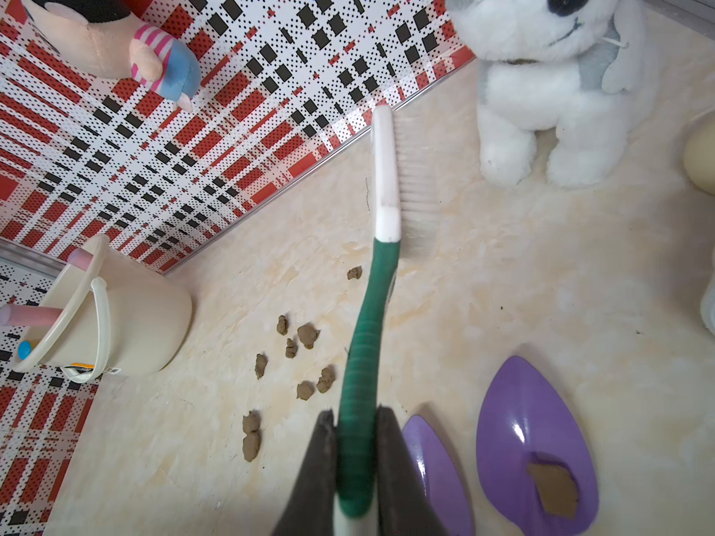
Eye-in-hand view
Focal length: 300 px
the spot at pixel column 264, row 142/the brush @ column 379, row 260 closer to camera = the brush @ column 379, row 260
viewer distance to the spot at pixel column 117, row 224 = 67.9 cm
estimated depth of the spot at pixel column 211, row 471 = 38.3 cm
camera-nearest of the spot at pixel column 288, row 198 and the spot at pixel column 555, row 239 = the spot at pixel column 555, row 239
